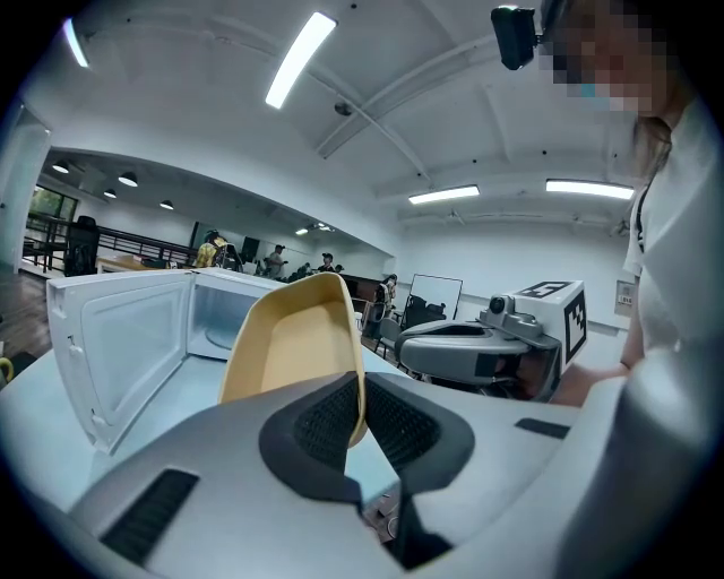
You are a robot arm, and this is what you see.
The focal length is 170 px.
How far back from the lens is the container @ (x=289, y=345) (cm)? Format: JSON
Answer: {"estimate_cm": 16.8}
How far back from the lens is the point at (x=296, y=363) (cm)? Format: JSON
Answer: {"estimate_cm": 15.3}
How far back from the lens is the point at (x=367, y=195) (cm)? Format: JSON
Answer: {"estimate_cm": 361.2}
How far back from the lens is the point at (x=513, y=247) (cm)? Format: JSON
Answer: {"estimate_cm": 261.4}
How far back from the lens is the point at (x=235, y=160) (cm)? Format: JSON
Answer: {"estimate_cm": 192.4}
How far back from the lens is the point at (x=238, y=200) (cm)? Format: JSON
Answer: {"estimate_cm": 367.1}
